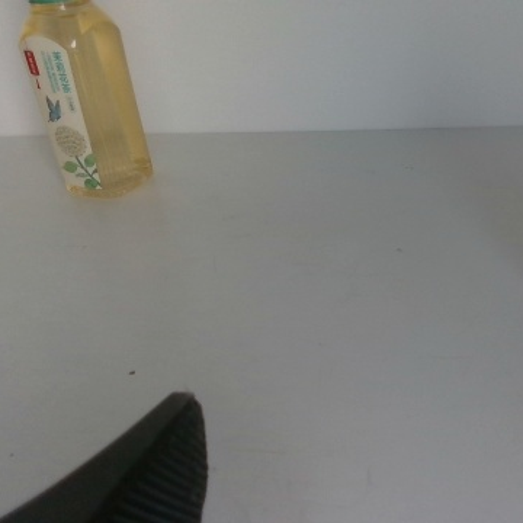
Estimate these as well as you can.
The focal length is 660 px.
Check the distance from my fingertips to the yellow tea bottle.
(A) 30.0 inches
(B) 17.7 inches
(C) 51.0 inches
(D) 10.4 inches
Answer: (B)
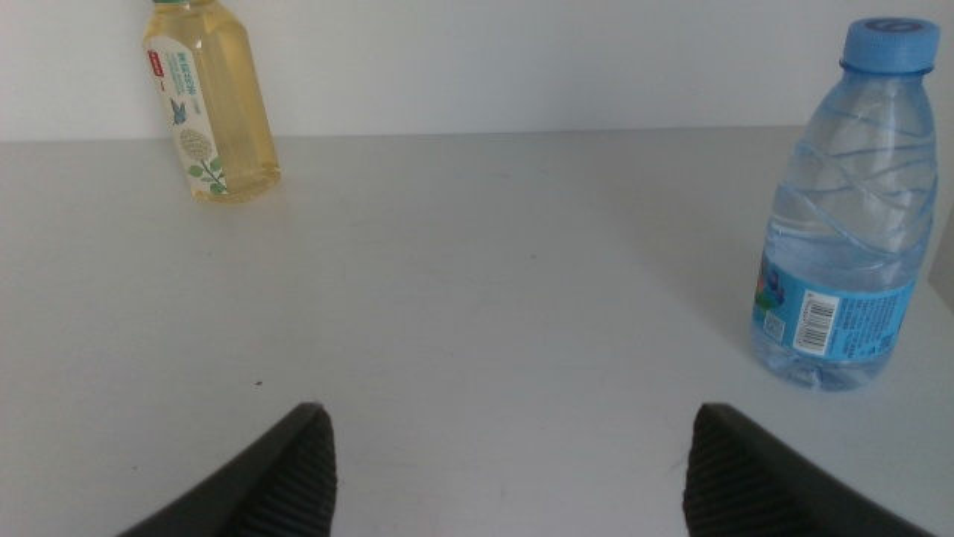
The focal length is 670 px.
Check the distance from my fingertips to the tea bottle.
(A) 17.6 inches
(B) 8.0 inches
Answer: (A)
